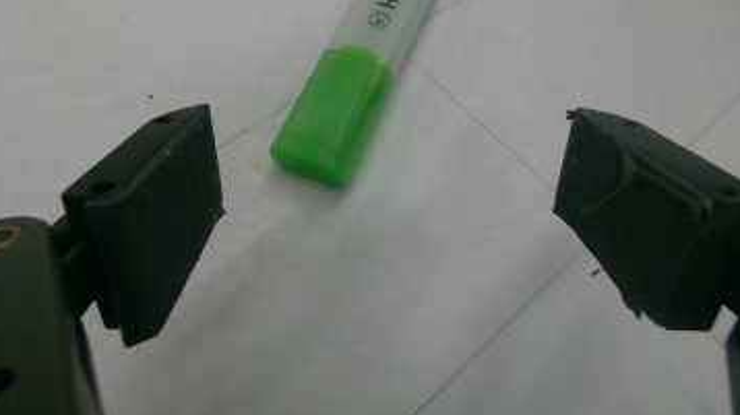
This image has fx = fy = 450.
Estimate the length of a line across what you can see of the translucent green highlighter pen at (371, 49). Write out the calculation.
Real span ≈ 2.2 cm
Edge pixels: (338, 32), (399, 63)
Apparent span = √((399 - 338)² + (63 - 32)²) = 68 px
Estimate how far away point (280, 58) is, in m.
0.155
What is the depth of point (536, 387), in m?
0.110
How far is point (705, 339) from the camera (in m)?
0.116
